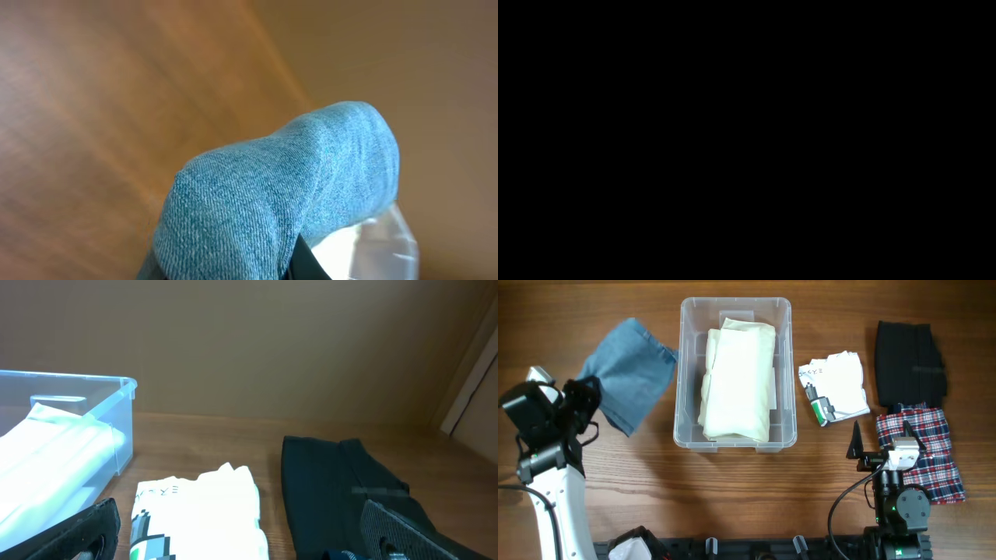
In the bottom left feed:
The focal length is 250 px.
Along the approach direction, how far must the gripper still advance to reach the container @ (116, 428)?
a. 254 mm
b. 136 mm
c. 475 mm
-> a.
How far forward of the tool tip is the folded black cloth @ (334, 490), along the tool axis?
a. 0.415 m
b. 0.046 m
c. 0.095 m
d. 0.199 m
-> d.
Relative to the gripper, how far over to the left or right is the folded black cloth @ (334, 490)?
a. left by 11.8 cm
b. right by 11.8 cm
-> b.
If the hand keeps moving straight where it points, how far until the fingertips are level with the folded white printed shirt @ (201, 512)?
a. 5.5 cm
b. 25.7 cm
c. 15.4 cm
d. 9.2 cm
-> c.
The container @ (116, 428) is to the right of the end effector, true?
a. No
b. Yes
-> a.
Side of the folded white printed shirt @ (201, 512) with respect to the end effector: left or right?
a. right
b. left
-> b.
